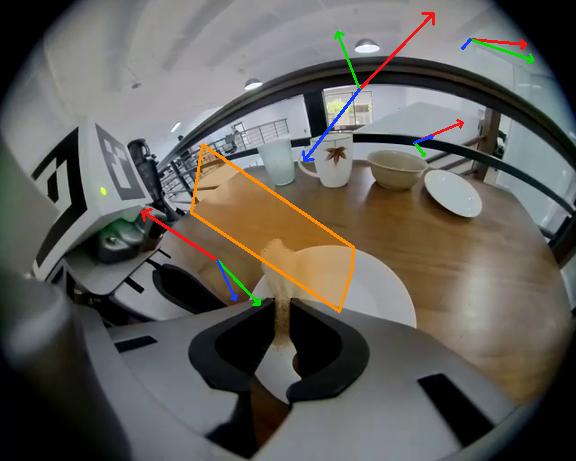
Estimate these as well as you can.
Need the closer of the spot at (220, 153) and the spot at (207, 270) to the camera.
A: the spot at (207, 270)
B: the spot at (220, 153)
A

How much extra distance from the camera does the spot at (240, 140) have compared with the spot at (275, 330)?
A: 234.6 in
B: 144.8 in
B

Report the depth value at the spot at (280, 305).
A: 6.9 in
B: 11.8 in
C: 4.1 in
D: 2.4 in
C

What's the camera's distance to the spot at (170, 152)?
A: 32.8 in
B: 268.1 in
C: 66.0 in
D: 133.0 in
A

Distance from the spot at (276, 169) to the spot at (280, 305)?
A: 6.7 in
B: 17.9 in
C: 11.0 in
C

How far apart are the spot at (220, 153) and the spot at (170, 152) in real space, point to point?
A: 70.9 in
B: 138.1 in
B

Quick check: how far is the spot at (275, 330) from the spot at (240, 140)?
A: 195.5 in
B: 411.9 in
A

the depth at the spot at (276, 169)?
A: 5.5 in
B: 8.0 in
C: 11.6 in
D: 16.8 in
C

